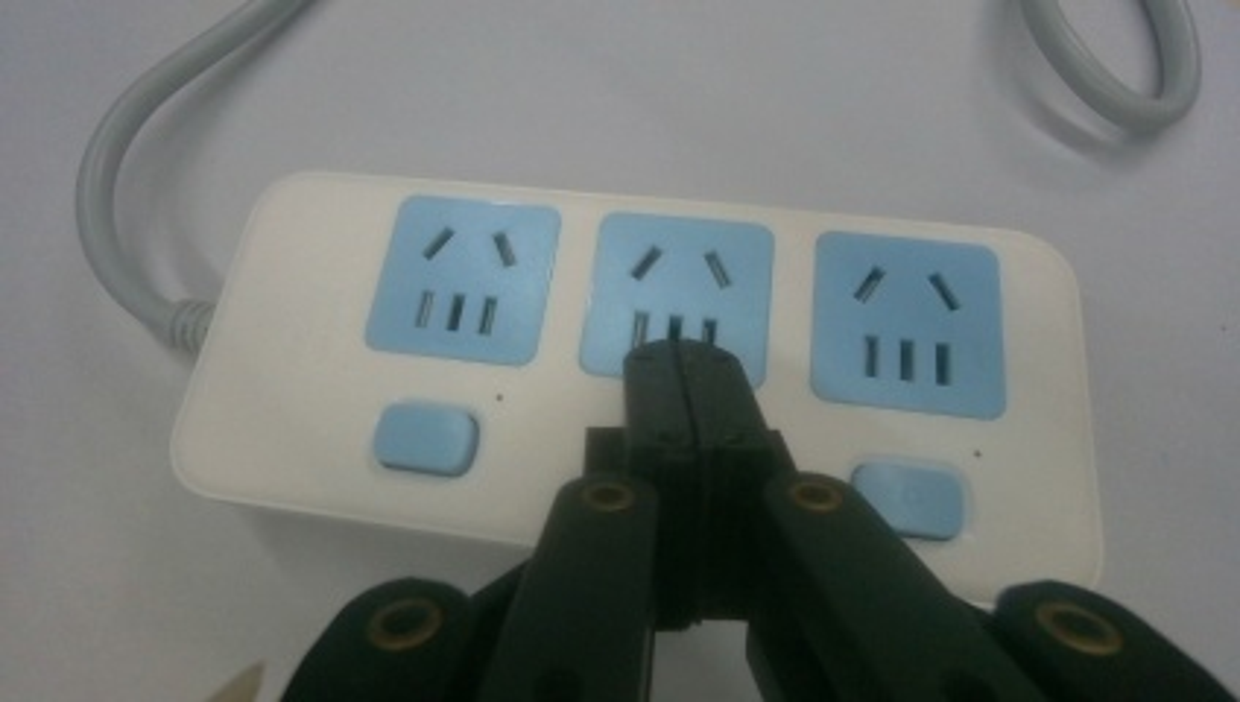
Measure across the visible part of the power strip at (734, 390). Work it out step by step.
Actual size ≈ 16.5 cm
Edges: (207, 337), (1089, 426)
Apparent size = √((1089 − 207)² + (426 − 337)²) = 886 px
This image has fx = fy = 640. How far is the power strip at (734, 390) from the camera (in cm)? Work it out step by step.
Distance from the camera = focal length × actual size ÷ apparent size = 640 × 16.5 ÷ 886 = 11.9 cm
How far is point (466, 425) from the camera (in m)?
0.115
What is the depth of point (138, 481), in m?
0.146
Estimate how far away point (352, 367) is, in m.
0.121
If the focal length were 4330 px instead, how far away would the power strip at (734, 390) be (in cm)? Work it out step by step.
Distance from the camera = focal length × actual size ÷ apparent size = 4330 × 16.5 ÷ 886 = 80.6 cm
